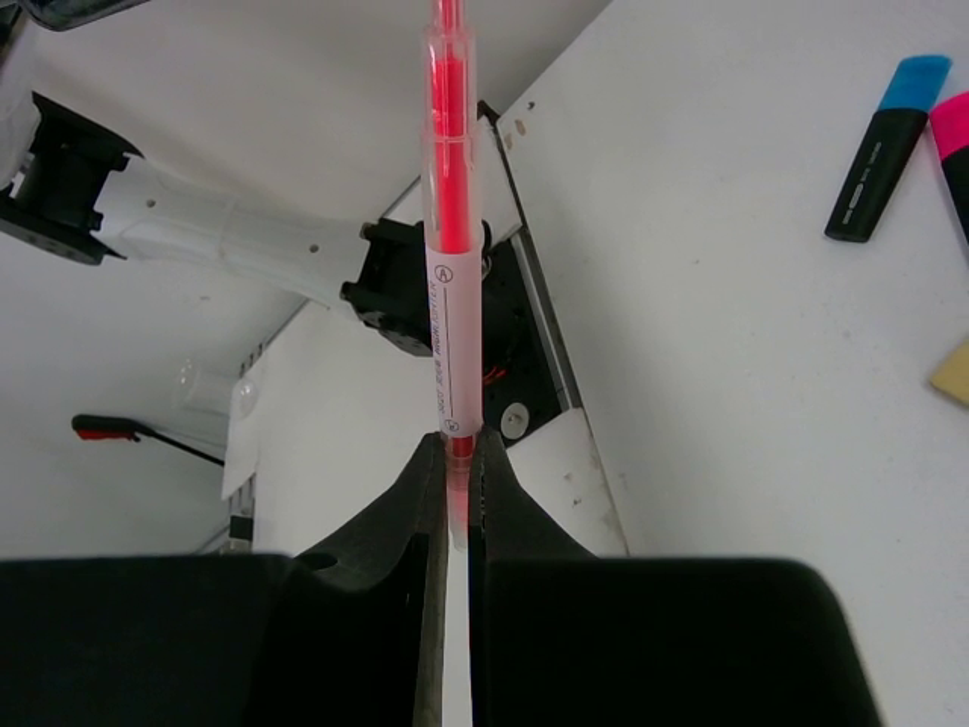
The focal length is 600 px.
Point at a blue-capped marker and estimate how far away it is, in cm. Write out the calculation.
Location: (897, 127)
Opposite edges: (841, 239), (930, 57)
Size in pixels = √((930 − 841)² + (239 − 57)²) = 203 px
Physical size ≈ 10.6 cm
Distance from the camera = focal length × physical size ÷ size in pixels = 600 × 10.6 ÷ 203 = 31.3 cm
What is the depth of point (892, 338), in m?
0.297
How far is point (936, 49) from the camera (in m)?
0.328
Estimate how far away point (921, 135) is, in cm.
31.8
